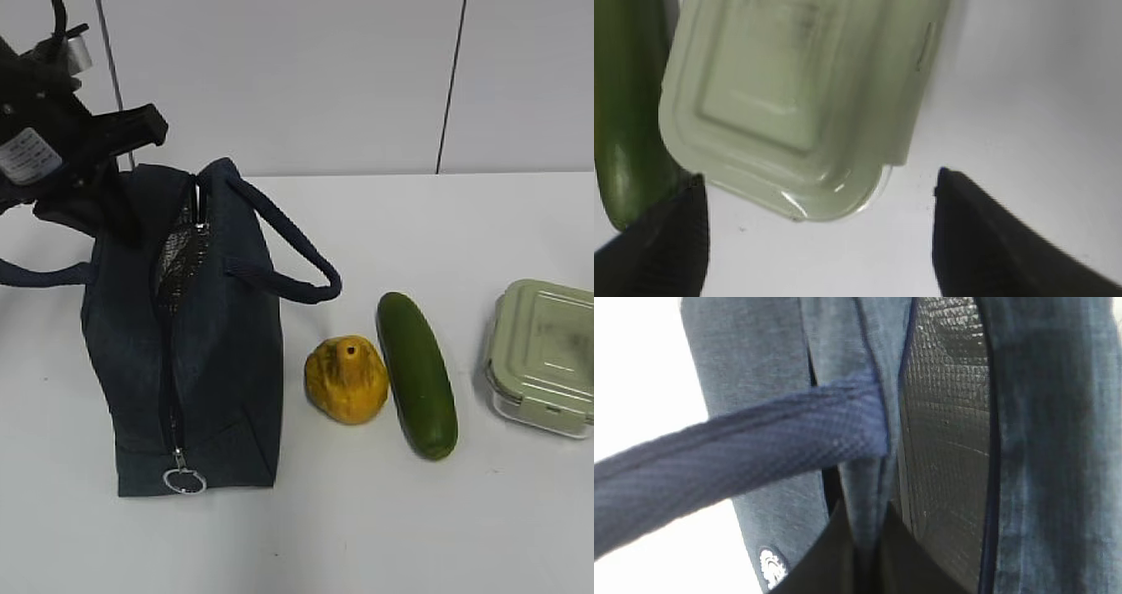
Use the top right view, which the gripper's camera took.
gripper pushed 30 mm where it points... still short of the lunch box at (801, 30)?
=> Yes.
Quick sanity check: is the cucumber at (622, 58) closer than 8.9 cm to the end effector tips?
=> No.
